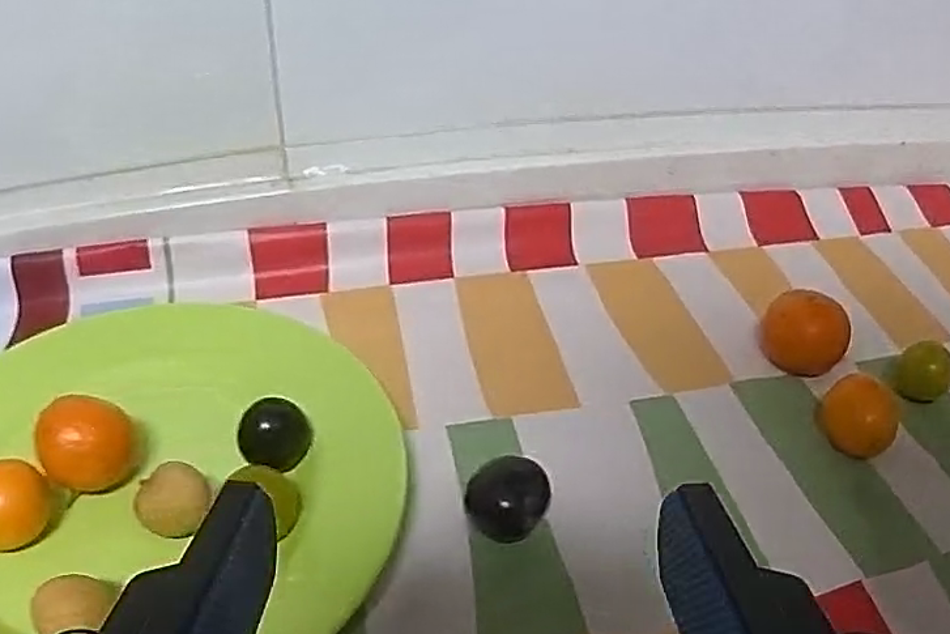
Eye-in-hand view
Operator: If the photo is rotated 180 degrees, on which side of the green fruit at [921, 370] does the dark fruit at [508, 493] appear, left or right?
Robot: Right
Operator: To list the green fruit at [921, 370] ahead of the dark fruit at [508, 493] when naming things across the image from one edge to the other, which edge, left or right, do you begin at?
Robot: Right
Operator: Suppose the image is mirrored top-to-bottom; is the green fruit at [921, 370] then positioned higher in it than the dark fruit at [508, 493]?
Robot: No
